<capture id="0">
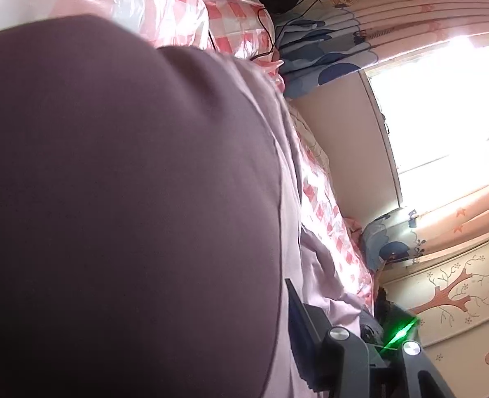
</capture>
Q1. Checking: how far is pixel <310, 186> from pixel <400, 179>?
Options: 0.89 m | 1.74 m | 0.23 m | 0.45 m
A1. 0.89 m

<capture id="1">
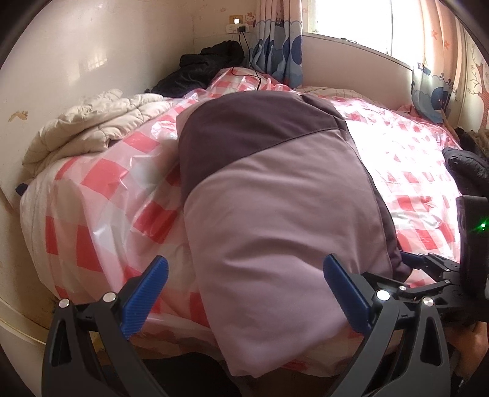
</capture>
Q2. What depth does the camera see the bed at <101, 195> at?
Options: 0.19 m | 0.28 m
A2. 0.19 m

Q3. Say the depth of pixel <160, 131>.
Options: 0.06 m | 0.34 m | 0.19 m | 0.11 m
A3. 0.34 m

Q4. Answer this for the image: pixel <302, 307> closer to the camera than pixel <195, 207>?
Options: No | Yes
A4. Yes

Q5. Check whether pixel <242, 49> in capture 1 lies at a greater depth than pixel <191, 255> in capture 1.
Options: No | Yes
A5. Yes

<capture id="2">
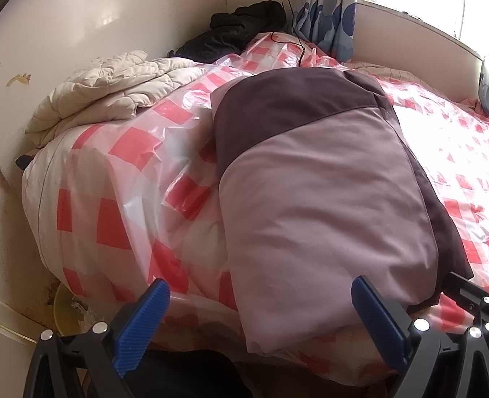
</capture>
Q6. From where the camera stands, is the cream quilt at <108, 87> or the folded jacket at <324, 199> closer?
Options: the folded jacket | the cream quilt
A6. the folded jacket

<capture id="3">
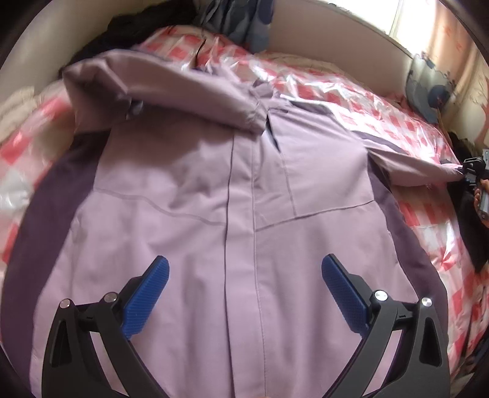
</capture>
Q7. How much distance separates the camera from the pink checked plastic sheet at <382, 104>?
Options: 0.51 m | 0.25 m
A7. 0.51 m

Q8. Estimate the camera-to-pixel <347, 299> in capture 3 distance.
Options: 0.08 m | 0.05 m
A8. 0.08 m

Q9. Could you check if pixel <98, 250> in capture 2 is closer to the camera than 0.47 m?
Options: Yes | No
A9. Yes

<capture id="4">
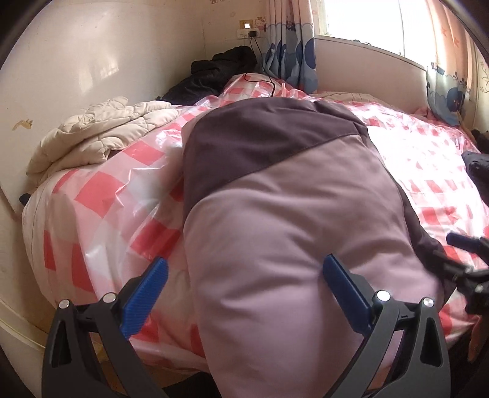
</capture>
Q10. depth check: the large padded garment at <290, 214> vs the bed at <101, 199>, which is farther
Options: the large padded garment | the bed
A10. the bed

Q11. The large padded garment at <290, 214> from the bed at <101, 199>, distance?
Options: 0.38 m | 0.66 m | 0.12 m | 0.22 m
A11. 0.22 m

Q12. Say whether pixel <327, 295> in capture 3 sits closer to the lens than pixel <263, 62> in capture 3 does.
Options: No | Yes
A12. Yes

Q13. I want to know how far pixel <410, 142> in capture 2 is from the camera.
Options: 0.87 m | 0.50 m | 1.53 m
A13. 0.50 m

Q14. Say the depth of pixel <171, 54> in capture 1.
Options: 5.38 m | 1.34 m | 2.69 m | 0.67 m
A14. 0.67 m

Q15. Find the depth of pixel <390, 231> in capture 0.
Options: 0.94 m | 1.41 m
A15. 1.41 m

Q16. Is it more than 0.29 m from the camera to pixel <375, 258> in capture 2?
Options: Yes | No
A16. No

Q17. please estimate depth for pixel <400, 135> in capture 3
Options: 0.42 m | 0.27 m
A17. 0.42 m

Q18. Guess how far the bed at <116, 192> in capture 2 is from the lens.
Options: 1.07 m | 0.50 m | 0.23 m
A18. 0.23 m

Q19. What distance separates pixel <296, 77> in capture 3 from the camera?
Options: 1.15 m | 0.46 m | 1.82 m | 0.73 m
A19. 0.46 m

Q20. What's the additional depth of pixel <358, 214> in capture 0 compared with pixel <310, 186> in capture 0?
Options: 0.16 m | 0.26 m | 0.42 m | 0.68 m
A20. 0.68 m

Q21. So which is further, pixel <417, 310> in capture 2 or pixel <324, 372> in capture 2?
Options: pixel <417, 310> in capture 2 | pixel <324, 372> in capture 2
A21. pixel <324, 372> in capture 2

